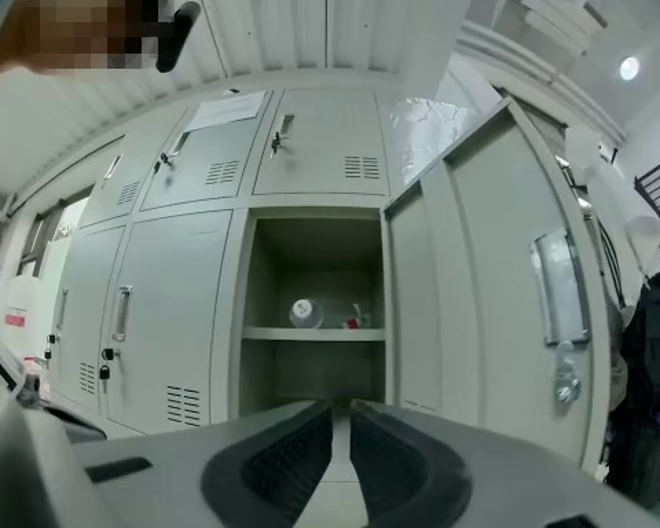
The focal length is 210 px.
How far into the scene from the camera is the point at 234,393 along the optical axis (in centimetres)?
26.9

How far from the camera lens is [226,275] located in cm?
32.7

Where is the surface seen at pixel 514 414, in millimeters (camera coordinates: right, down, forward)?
(160, 124, 110)

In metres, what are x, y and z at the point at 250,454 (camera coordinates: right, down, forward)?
(-0.025, 0.057, 0.046)

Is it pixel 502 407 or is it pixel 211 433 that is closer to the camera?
pixel 211 433

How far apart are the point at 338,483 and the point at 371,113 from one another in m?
0.772

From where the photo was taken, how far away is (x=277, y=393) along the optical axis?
59.9cm

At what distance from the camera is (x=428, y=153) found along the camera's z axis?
525mm

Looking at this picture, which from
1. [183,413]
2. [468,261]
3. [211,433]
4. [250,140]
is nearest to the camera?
[211,433]

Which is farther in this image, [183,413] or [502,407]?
[183,413]

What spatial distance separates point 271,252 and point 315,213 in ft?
0.707

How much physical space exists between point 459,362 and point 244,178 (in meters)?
0.473

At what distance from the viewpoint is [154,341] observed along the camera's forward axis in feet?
0.938

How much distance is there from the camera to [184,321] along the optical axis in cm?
30.0

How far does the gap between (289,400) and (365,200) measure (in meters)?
0.617

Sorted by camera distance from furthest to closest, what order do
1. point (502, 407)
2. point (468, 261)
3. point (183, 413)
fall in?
1. point (183, 413)
2. point (468, 261)
3. point (502, 407)

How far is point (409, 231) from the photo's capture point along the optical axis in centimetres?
31.1

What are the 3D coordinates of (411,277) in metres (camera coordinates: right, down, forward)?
(0.118, 0.017, 0.288)

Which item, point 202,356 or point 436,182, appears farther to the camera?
point 202,356

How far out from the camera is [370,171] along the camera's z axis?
407 mm

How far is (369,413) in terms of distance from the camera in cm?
8.4

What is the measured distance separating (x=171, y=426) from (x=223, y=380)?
0.140 meters

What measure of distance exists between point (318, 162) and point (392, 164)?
0.503 feet
